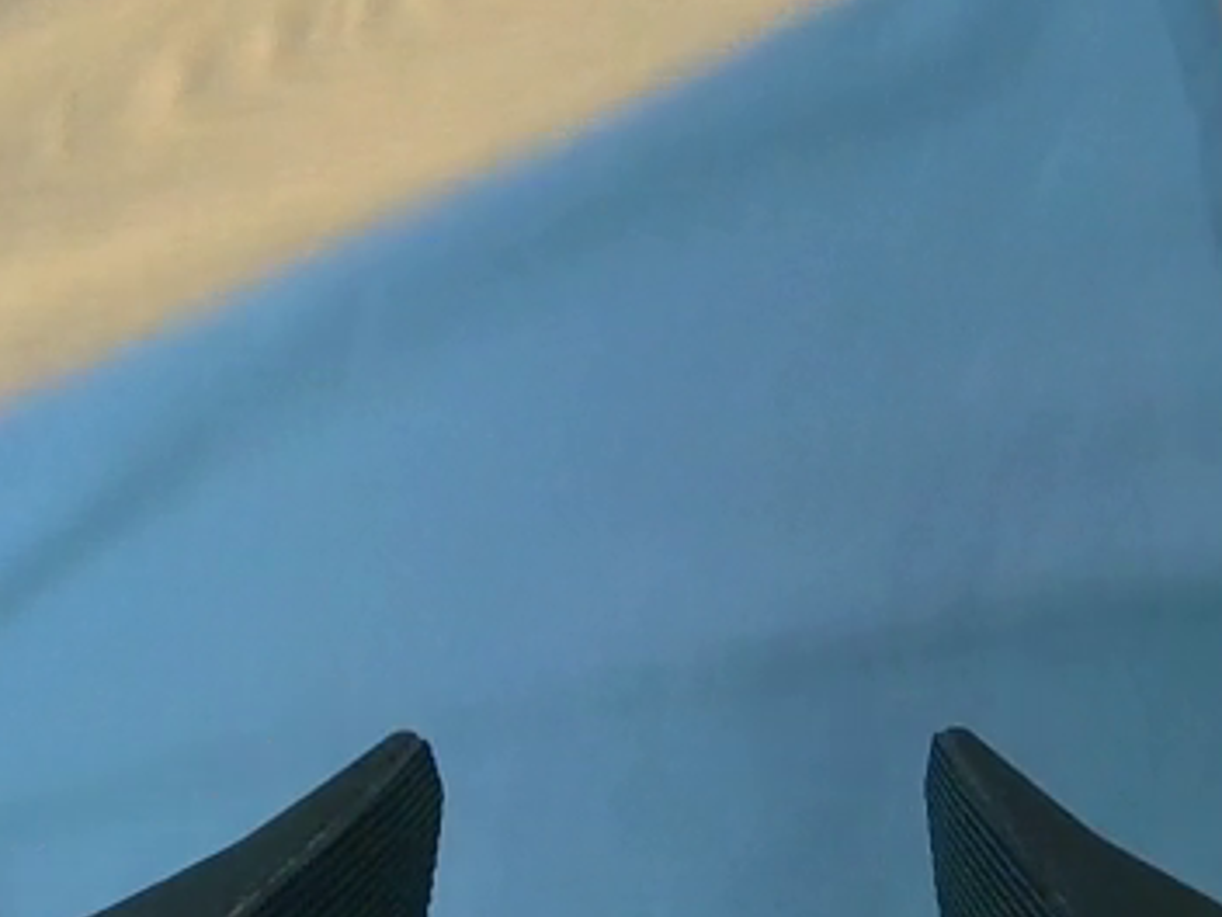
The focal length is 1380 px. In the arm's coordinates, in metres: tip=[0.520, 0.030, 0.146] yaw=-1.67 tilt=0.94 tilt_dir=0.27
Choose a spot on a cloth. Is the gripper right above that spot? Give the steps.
Cloth: at (689, 581)
Where the gripper would land: (995, 673)
Gap right in the image ≈ -0.065 m
Gap up in the image ≈ 0.019 m
Image right, in the arm's axes = (cos(yaw), sin(yaw)) = (cos(-1.67), sin(-1.67)) = (-0.099, -0.995)
Image up, in the arm's axes = (-sin(yaw), cos(yaw)) = (0.995, -0.099)
Move = gap right · image right + gap up · image up = -0.065 · (-0.099, -0.995) + 0.019 · (0.995, -0.099) = (0.025, 0.063) m
Target = tip + move = (0.520, 0.030) + (0.025, 0.063) = (0.545, 0.093) m
Distance to move = √(0.025² + 0.063²) = 0.068 m
Lined up (within 0.02 m)? 0.068 ≥ 0.02, so no
